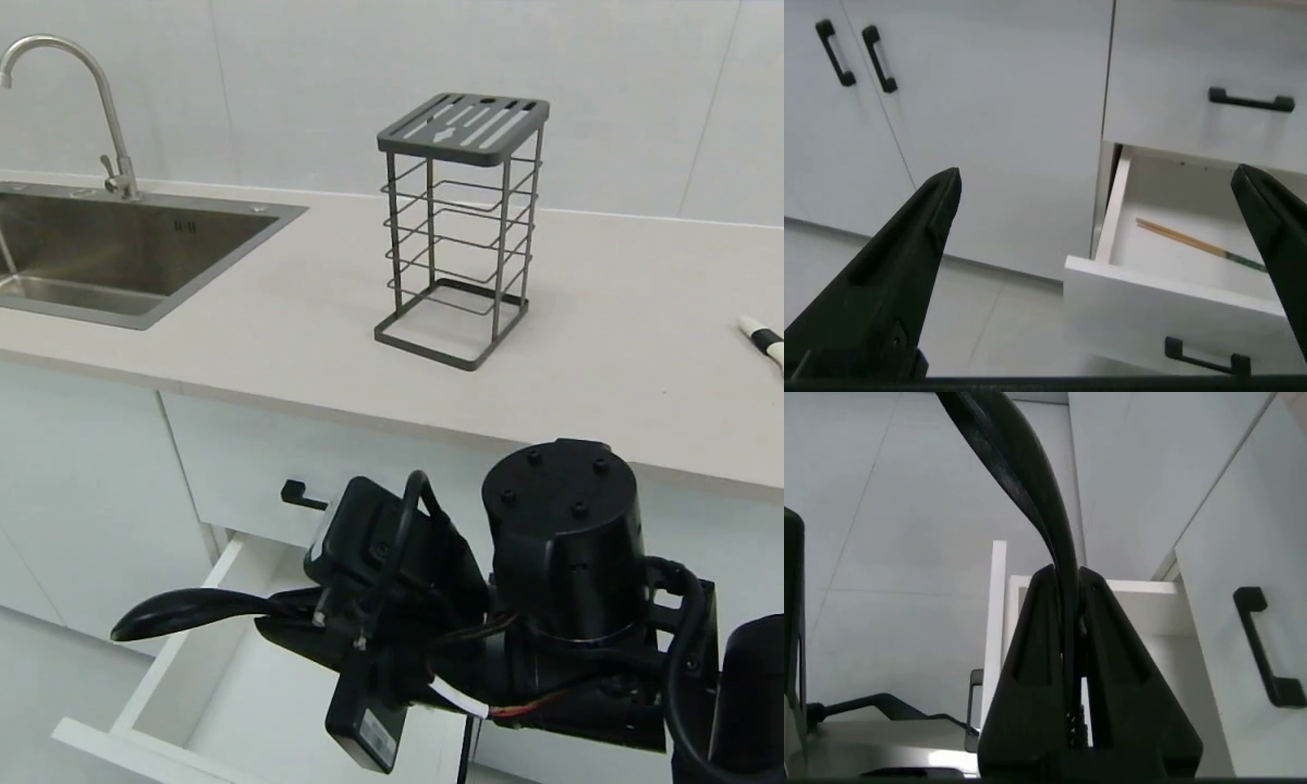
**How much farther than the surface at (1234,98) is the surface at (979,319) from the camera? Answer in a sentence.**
The surface at (979,319) is farther by 18.2 in.

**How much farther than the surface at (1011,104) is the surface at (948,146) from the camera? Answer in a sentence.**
The surface at (948,146) is farther by 3.9 in.

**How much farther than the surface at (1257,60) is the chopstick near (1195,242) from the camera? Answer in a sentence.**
The chopstick near (1195,242) is farther by 8.0 in.

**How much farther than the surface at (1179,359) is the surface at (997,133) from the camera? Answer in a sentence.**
The surface at (997,133) is farther by 6.9 in.

